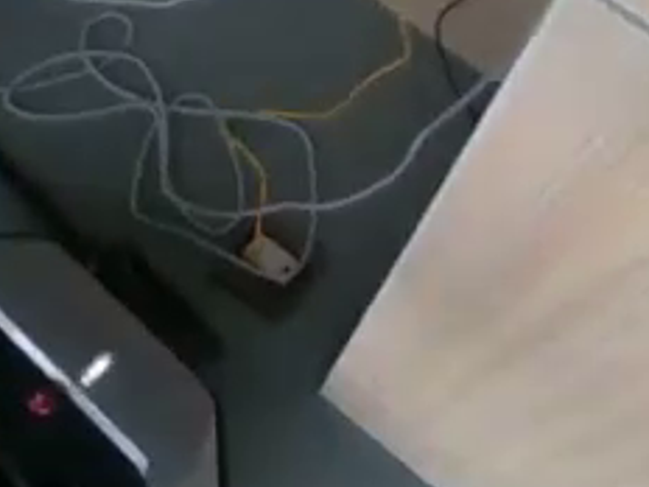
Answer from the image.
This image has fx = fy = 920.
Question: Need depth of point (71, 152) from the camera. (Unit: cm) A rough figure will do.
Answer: around 121 centimeters

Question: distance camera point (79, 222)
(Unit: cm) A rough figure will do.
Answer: around 118 centimeters

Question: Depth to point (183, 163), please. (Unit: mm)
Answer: around 1214 millimeters

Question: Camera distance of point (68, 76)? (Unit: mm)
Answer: around 1242 millimeters

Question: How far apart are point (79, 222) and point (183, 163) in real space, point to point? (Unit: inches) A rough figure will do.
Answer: around 6 inches

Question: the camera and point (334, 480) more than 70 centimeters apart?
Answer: yes

